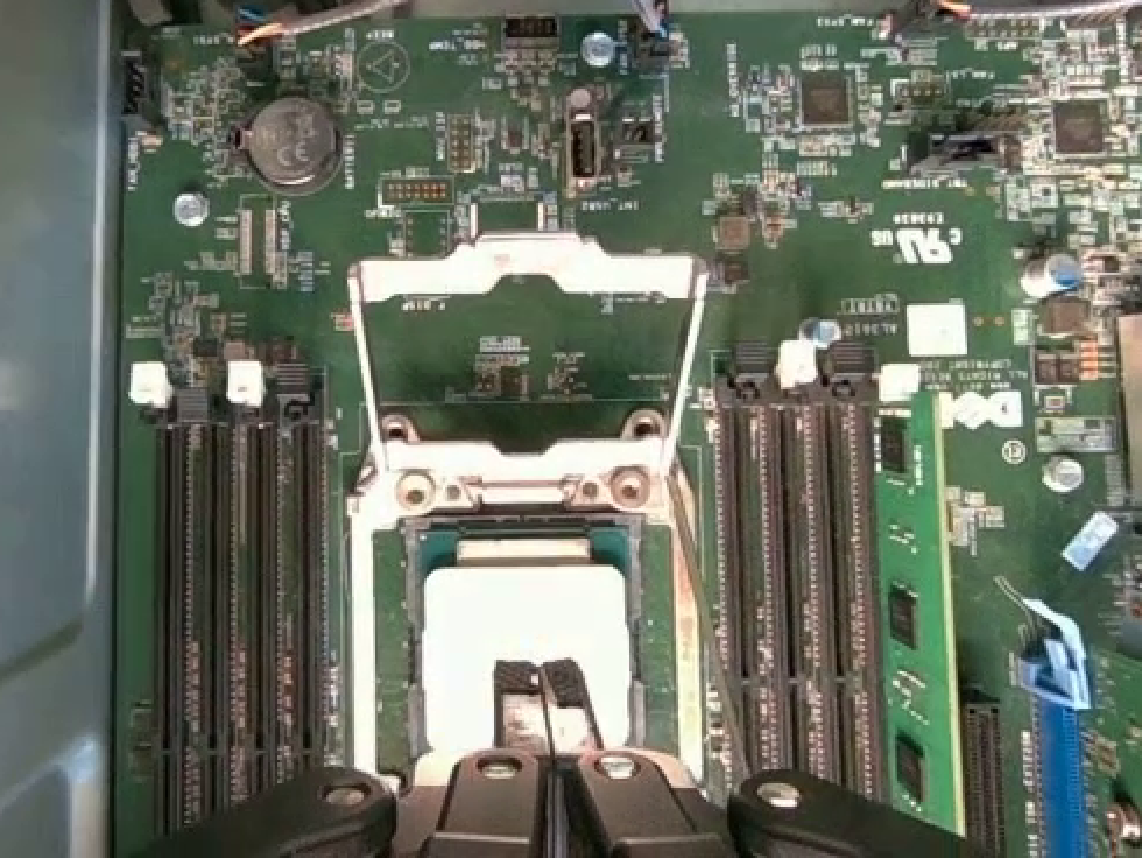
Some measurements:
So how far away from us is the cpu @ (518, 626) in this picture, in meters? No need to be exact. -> ~0.19 meters
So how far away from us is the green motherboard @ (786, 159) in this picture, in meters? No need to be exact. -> ~0.21 meters
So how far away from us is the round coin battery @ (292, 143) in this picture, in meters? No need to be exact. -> ~0.21 meters
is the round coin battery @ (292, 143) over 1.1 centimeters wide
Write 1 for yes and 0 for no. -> 1
